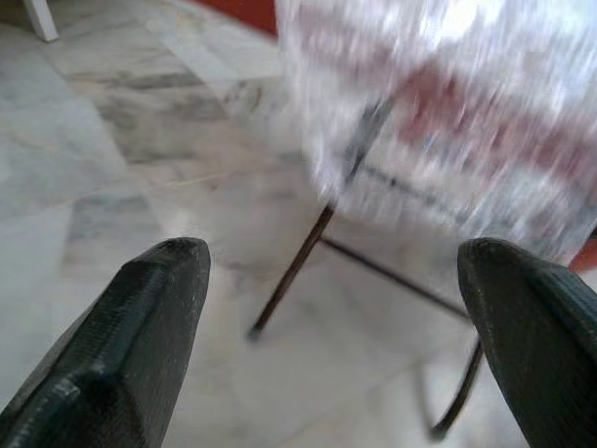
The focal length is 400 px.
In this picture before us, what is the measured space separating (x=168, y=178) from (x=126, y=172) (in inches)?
3.70

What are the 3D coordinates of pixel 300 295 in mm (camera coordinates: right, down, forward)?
(4, 155, 858)

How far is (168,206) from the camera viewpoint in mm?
900

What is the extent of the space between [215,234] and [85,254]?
263 millimetres

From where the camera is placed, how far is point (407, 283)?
0.76m

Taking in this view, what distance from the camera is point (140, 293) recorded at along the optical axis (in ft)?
0.22

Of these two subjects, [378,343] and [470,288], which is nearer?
[470,288]

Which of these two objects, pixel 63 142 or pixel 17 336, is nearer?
pixel 17 336

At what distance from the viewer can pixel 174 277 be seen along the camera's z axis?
0.245 feet

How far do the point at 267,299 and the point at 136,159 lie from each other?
1.500 feet

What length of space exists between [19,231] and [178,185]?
328mm

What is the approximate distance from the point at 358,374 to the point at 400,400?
97 millimetres

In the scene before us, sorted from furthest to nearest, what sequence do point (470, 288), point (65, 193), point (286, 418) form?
point (65, 193)
point (286, 418)
point (470, 288)

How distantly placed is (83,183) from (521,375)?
974mm

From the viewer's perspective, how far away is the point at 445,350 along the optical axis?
860 mm

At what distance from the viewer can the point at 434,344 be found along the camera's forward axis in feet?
2.83

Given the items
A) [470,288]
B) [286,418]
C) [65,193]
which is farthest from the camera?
[65,193]

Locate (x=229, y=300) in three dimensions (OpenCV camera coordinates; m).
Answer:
(-0.142, 0.158, 0.821)

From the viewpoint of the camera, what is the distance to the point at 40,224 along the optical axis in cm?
83.5

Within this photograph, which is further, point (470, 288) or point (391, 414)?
point (391, 414)

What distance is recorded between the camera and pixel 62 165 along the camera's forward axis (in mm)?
903

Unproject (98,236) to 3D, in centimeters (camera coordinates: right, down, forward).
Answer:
(-41.9, 2.8, 84.0)

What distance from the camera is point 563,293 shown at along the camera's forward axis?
6.6cm
